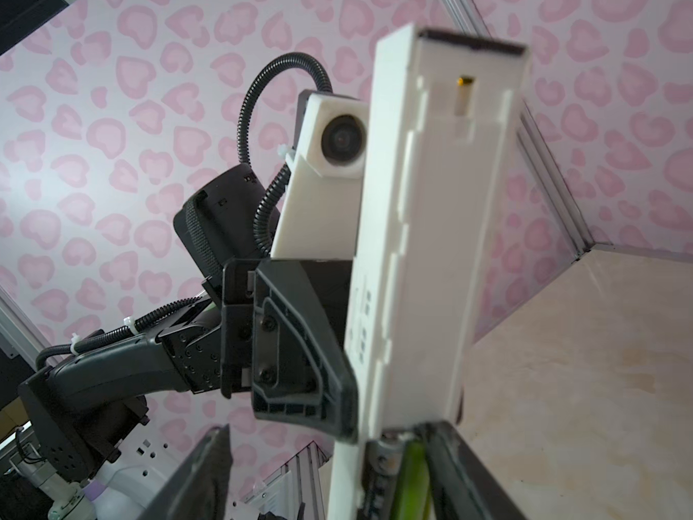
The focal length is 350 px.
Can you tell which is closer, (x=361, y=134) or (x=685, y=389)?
(x=361, y=134)

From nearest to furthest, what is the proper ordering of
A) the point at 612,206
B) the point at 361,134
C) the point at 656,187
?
the point at 361,134, the point at 656,187, the point at 612,206

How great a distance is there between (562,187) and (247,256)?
761 millimetres

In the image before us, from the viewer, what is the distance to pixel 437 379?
0.09 metres

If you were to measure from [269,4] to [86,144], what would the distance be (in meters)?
0.43

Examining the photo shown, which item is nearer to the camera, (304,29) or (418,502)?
(418,502)

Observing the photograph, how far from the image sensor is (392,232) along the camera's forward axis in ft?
0.26

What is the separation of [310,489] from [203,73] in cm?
77.1

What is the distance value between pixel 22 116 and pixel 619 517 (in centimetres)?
102.2

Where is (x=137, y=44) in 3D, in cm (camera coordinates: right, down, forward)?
(-39.3, -37.7, 60.8)

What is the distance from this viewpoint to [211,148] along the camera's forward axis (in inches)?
25.95

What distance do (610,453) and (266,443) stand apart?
0.61m

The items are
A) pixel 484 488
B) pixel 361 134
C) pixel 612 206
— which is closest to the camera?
pixel 484 488

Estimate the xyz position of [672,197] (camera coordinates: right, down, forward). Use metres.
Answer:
(0.521, -0.096, 0.587)

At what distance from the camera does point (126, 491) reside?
0.38 m

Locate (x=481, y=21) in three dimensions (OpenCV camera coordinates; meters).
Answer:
(0.263, -0.440, 0.684)

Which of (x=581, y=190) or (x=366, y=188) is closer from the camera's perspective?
(x=366, y=188)

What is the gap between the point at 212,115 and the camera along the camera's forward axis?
0.65 meters

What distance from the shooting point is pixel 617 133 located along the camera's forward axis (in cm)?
59.8

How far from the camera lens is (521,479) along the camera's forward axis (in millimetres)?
465

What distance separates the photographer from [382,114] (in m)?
0.08

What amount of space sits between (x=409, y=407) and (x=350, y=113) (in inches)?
4.55

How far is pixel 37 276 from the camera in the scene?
2.053 ft
